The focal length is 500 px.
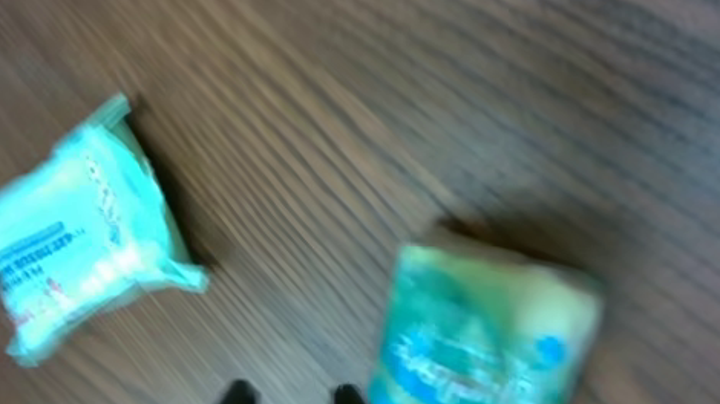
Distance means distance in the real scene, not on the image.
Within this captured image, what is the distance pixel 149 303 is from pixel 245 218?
68 millimetres

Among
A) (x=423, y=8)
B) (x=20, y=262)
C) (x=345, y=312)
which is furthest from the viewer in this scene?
(x=20, y=262)

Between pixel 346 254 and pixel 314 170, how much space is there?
3.2 cm

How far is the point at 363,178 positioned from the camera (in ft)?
0.560

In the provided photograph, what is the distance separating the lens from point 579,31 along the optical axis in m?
0.144

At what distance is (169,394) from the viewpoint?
0.708 ft

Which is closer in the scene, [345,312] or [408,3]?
[408,3]

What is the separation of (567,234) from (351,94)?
8.0cm

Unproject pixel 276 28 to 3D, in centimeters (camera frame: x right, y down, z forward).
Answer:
(-3.0, -6.1, 17.5)

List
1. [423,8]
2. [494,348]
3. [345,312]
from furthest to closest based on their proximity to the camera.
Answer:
1. [345,312]
2. [423,8]
3. [494,348]

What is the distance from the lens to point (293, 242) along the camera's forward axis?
7.22 inches

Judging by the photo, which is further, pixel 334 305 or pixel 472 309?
pixel 334 305

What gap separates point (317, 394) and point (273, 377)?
0.065 ft

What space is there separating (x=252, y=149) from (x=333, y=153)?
3.3 cm

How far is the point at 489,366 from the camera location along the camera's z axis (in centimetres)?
12.9

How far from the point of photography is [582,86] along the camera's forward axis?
146 millimetres

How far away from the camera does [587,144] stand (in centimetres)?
14.7

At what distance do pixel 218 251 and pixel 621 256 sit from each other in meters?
0.139

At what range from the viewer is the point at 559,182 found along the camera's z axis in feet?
0.495

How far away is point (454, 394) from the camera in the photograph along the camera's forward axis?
0.131 metres

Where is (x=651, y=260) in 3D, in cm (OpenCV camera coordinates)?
(8.0, 1.7, 14.5)

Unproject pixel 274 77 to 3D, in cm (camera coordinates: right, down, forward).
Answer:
(-3.1, -4.4, 17.7)

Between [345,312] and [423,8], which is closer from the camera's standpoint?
[423,8]
